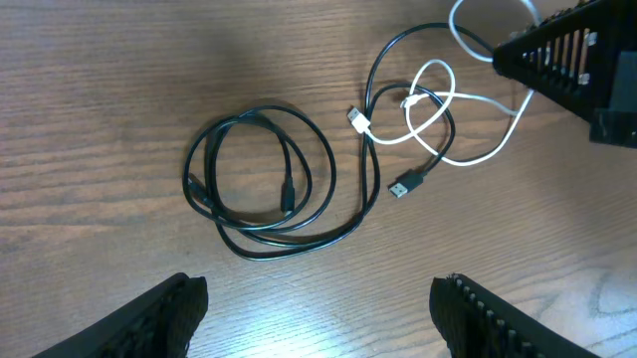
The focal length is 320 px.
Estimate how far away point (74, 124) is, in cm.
25.7
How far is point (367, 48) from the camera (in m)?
0.338
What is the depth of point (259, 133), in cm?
29.5
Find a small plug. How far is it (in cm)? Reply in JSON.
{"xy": [410, 180], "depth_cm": 32.0}
